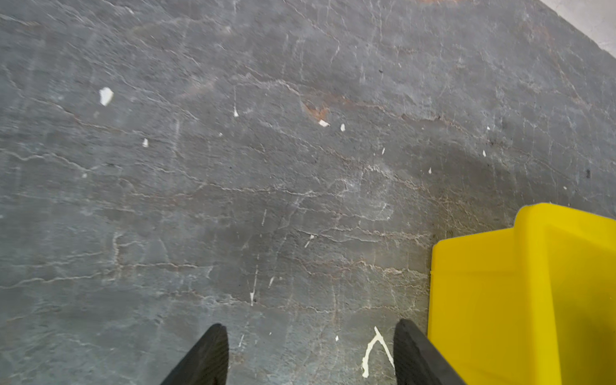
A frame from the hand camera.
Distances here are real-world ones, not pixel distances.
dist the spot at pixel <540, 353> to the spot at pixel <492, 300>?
0.027 metres
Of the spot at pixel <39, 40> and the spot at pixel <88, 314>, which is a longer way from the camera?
The spot at pixel <39, 40>
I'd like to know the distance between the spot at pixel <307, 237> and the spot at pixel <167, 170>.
0.088 metres
